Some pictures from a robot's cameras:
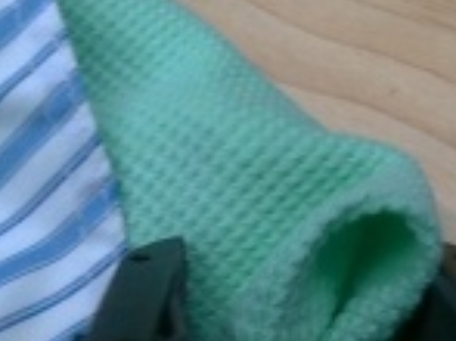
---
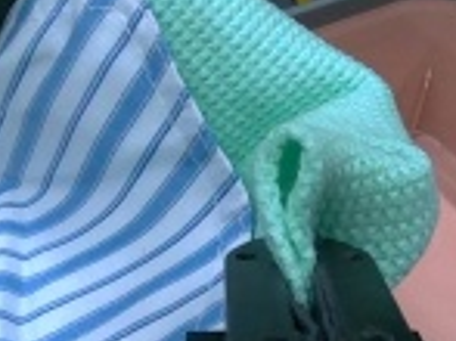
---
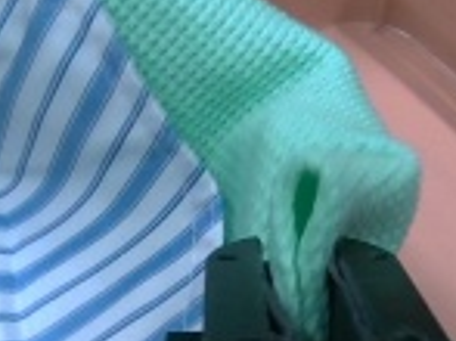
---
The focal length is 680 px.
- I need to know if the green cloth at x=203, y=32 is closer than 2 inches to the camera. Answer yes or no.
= no
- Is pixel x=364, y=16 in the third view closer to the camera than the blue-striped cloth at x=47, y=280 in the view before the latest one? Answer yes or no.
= no
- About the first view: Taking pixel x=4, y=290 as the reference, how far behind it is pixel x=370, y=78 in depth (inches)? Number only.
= 1.8
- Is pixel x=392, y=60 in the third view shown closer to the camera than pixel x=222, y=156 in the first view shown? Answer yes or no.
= no
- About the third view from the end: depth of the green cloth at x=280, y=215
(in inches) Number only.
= 3.7
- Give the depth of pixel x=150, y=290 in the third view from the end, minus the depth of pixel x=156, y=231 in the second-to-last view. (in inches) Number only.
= -1.7
